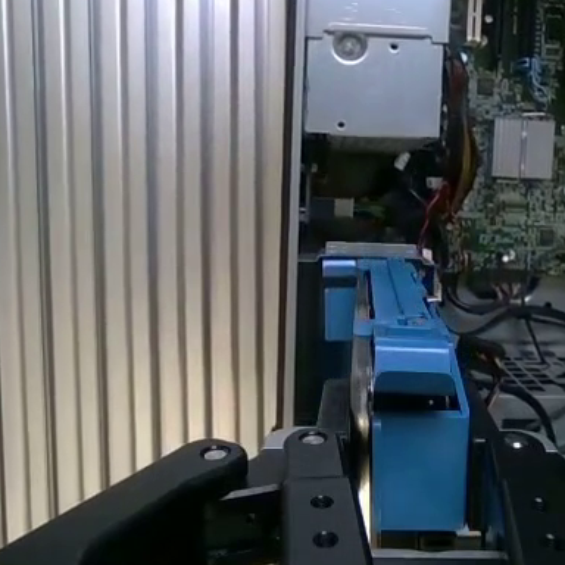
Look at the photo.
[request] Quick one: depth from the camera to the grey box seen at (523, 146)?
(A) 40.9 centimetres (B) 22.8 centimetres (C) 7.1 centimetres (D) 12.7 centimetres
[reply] A
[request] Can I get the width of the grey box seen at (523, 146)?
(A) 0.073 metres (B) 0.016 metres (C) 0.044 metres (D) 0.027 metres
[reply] C
